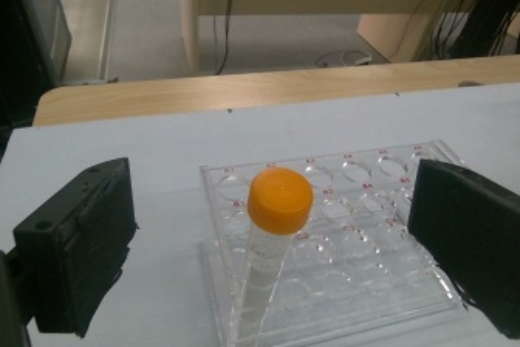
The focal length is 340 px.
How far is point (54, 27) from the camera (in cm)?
148.7
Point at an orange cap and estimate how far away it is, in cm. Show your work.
Location: (280, 197)
Opposite edges: (271, 233), (287, 170)
Apparent size = sqrt((287 - 271)^2 + (233 - 170)^2) = 65 px
Physical size: about 2.2 cm
Distance from the camera = focal length * physical size / apparent size = 340 * 2.2 / 65 = 11.5 cm
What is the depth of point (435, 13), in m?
1.54
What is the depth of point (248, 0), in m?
1.40
